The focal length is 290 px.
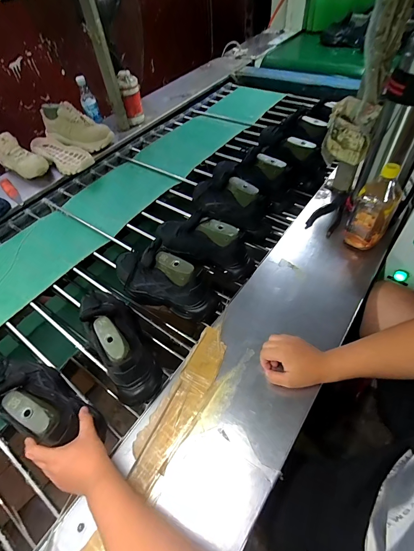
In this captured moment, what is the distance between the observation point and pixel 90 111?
4.268 feet

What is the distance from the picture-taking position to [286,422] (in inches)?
19.58

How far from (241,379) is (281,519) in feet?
0.769

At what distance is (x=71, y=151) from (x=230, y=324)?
1038mm

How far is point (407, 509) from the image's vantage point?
1.087 feet

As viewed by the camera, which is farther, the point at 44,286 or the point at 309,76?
the point at 309,76

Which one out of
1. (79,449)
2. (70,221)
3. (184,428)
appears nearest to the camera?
(79,449)

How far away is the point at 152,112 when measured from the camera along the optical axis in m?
1.477

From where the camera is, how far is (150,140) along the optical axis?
138.6 cm

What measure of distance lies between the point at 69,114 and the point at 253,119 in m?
0.809

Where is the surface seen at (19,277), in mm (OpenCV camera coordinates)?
(-544, 5, 840)

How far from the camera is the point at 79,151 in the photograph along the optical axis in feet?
3.873

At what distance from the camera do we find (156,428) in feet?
1.691

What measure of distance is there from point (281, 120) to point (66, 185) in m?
1.007

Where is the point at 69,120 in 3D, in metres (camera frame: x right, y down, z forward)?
(-0.562, -0.636, 1.186)

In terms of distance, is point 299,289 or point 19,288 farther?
point 19,288

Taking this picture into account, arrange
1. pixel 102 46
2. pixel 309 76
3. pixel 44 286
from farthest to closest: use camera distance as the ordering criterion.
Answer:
1. pixel 309 76
2. pixel 102 46
3. pixel 44 286

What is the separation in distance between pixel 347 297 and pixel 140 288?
0.484 meters

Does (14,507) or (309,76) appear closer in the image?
(14,507)

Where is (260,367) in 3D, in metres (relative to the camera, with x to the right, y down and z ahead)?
(0.103, 0.179, 0.563)

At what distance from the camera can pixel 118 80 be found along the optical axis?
1259mm

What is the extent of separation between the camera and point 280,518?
1.634 ft

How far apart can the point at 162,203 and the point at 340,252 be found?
23.17 inches
